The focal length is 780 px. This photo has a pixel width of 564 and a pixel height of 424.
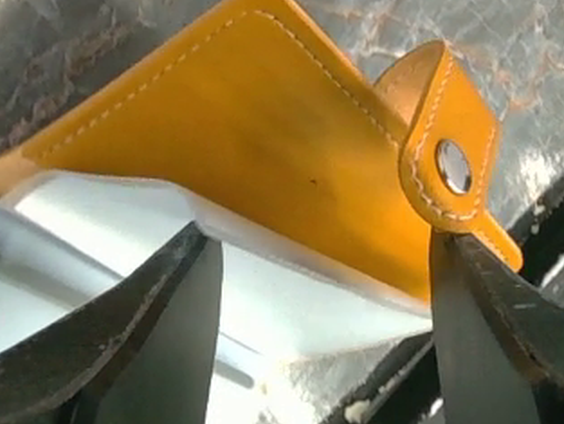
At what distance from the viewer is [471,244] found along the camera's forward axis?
12.6cm

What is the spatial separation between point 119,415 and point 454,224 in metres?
0.072

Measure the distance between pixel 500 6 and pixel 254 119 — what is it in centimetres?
13.7

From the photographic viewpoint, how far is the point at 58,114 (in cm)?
16.8

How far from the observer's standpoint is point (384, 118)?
13.8 cm

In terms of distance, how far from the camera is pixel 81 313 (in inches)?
4.02

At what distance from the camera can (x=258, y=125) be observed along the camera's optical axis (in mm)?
136

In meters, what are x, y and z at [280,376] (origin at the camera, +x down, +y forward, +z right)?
(0.047, 0.230, 0.000)

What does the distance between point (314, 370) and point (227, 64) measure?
0.131m

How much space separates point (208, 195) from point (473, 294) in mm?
56

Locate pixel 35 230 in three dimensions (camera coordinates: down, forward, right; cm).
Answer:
(0.3, 15.9, -4.9)

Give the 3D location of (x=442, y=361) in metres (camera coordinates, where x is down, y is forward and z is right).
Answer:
(0.024, 0.130, 0.027)

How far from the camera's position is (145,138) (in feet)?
0.444

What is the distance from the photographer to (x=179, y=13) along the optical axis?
0.581ft

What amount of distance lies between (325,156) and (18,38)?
0.068m

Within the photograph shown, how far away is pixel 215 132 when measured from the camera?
136 mm

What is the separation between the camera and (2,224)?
6.16 inches

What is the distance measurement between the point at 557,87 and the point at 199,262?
0.190 m
